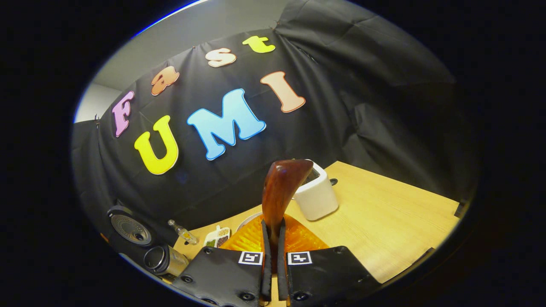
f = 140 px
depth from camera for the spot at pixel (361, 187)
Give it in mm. 436 mm.
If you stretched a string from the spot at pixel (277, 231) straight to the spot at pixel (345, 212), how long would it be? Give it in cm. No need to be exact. 38 cm.
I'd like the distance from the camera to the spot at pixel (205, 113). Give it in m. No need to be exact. 0.62 m.
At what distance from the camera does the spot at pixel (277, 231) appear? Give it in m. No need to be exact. 0.10 m.
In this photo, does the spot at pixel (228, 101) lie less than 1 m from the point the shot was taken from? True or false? True.
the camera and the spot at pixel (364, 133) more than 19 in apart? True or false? True.
